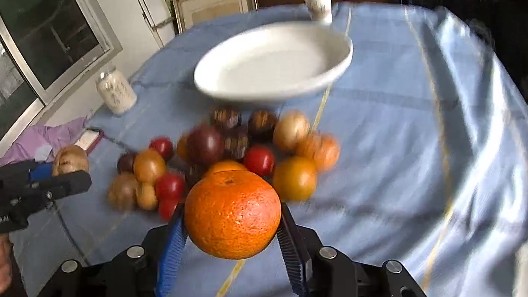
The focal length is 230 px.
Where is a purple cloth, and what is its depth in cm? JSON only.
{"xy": [40, 142], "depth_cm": 72.2}
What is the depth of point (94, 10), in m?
1.09
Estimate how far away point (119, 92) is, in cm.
41.5
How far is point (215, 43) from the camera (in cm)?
54.8
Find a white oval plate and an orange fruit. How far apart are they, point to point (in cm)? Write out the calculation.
White oval plate: pixel (278, 60), depth ≈ 37.3 cm
Orange fruit: pixel (232, 213), depth ≈ 9.6 cm
Gap across the image ≈ 19.8 cm
Depth gap = 37.3 - 9.6 = 27.7 cm
Straight-line distance = sqrt(gap across the image^2 + depth gap^2) = sqrt(19.8^2 + 27.7^2) = 34.0 cm
